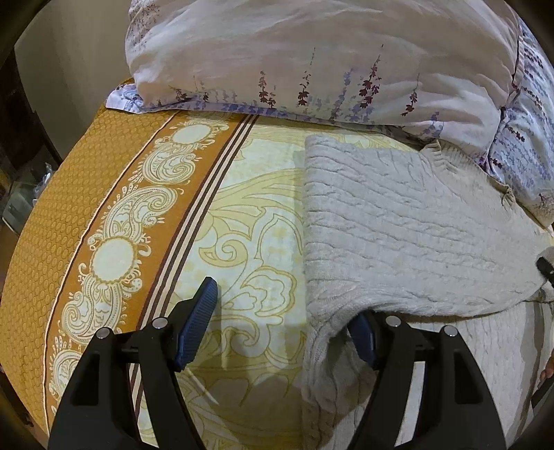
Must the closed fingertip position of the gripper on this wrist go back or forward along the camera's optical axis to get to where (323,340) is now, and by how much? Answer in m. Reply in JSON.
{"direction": "back", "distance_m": 0.041}

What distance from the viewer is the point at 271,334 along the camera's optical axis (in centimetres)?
10.5

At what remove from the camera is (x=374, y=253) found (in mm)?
117

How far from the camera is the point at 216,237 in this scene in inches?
5.34

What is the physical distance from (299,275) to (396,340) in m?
0.071

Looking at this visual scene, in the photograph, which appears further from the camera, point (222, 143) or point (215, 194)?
point (222, 143)

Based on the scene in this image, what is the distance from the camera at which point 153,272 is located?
0.395 ft

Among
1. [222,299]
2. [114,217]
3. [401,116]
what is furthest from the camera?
[401,116]

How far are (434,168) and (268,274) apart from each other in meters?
0.204

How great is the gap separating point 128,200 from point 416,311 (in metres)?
0.227

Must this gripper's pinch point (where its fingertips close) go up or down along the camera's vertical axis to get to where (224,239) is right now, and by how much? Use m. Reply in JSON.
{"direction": "up", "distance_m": 0.025}

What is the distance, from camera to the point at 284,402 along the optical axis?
3.32 inches

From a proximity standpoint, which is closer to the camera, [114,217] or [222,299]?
[222,299]

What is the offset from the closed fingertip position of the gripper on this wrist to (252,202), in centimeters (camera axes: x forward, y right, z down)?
(2.1, -1.7, -5.1)

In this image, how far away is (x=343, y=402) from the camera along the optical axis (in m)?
0.079

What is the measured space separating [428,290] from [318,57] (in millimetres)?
194

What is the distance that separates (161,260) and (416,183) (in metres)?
0.215

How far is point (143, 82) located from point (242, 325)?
10.94 inches

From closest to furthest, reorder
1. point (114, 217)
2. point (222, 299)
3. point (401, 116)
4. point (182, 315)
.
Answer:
point (182, 315), point (222, 299), point (114, 217), point (401, 116)

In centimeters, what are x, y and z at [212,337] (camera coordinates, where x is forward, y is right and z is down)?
(10.3, -3.5, 6.2)

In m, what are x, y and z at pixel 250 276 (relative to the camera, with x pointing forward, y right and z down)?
(0.123, -0.015, 0.031)

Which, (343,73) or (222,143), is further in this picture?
(222,143)

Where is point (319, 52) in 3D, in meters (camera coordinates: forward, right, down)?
(0.130, 0.036, -0.142)

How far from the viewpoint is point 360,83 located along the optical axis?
0.500 ft

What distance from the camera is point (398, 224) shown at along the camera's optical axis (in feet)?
0.436

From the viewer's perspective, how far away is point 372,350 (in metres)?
0.063

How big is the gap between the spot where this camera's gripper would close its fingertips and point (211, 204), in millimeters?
71
